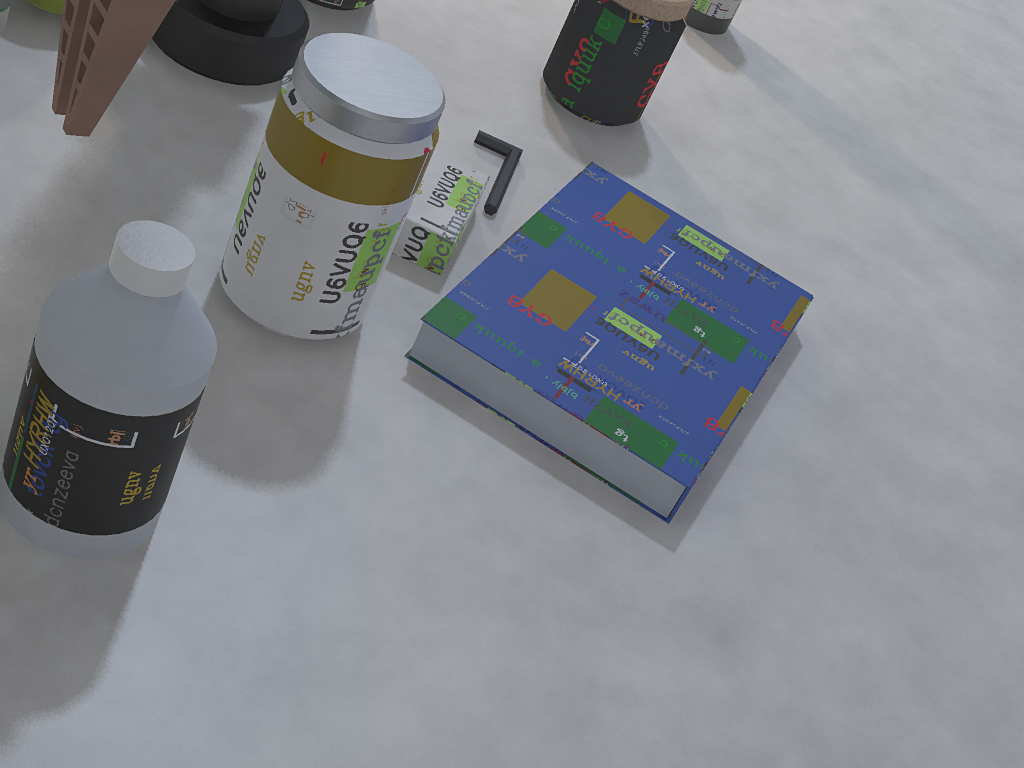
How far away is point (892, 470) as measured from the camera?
37.35 inches

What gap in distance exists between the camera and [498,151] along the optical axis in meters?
1.05

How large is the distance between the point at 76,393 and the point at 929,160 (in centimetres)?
85.5

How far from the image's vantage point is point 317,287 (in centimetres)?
80.7

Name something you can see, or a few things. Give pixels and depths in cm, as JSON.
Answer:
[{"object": "bottle", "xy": [108, 399], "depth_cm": 62.1}, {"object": "jar", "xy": [331, 186], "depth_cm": 77.0}]

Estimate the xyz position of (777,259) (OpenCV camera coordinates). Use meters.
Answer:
(0.176, -0.083, 1.084)

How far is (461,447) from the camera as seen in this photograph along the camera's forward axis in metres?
0.82

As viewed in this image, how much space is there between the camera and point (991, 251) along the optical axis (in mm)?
1214

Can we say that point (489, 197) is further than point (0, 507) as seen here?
Yes

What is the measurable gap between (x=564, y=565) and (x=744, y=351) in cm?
21.3

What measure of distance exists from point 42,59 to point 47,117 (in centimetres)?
5.8

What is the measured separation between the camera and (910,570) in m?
0.88

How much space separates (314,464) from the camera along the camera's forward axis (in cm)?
77.1

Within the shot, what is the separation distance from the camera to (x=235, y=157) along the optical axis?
93.6 cm

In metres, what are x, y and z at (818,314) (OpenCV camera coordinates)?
(0.197, -0.045, 1.050)

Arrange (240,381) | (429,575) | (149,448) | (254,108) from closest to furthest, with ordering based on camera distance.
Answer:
(149,448)
(429,575)
(240,381)
(254,108)

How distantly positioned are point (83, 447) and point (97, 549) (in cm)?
5.9
